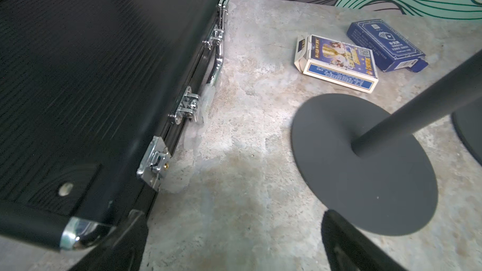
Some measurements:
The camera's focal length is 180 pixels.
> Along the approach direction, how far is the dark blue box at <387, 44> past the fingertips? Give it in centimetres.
21.0
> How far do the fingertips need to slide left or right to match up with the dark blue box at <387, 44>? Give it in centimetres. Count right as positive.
22.2
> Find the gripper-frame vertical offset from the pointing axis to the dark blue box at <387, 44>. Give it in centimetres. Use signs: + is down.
-5.8
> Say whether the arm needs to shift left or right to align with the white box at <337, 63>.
right
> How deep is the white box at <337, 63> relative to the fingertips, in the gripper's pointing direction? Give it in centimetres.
17.0
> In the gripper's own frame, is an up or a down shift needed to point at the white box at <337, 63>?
up
